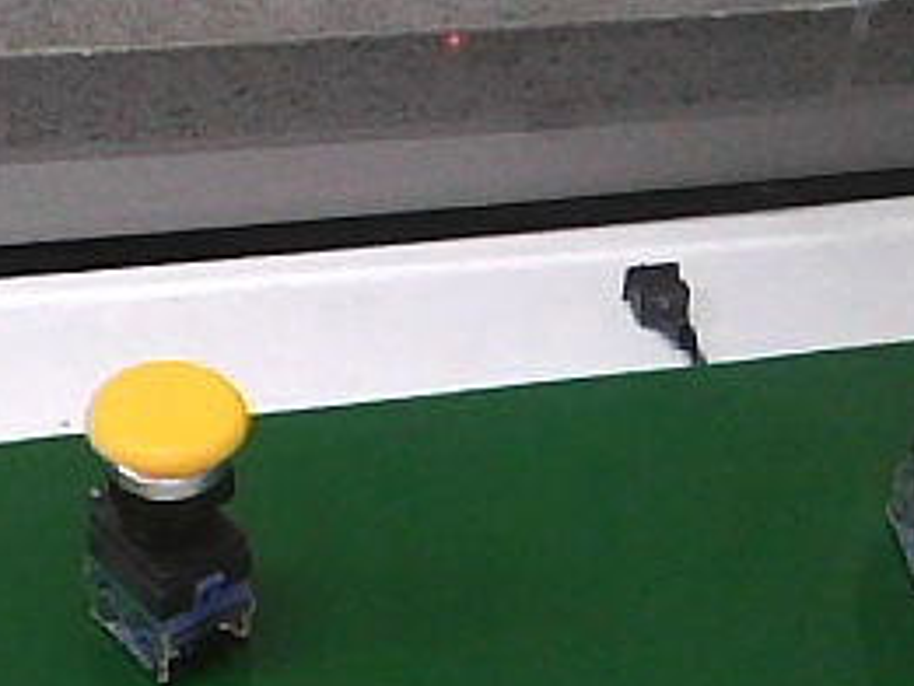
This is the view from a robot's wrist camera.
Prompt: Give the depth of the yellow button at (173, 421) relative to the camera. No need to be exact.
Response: Roughly 38 cm from the viewpoint.

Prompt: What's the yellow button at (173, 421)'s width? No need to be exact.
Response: I'd put it at 4 cm.

